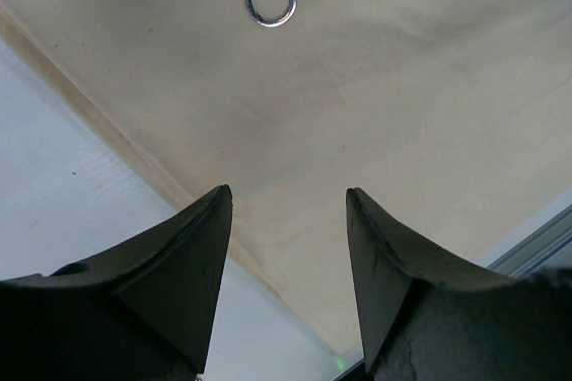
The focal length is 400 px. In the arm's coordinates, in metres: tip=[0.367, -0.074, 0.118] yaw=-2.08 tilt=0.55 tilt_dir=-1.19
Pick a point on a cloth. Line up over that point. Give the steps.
Cloth: pixel (445, 84)
Where the gripper would land: (235, 107)
Error right in the image ≈ 0.152 m
Error up in the image ≈ -0.003 m
Image right, in the arm's axes = (cos(yaw), sin(yaw)) = (cos(-2.08), sin(-2.08)) = (-0.487, -0.873)
Image up, in the arm's axes = (-sin(yaw), cos(yaw)) = (0.873, -0.487)
Move = error right × image right + error up × image up = 0.152 × (-0.487, -0.873) + (-0.003) × (0.873, -0.487) = (-0.077, -0.131) m
New position = tip + move = (0.367, -0.074) + (-0.077, -0.131) = (0.290, -0.205) m
Length of the move = √((-0.077)² + (-0.131)²) = 0.152 m
Lined up to begin with (within 0.02 m)? 0.152 ≥ 0.02, so no
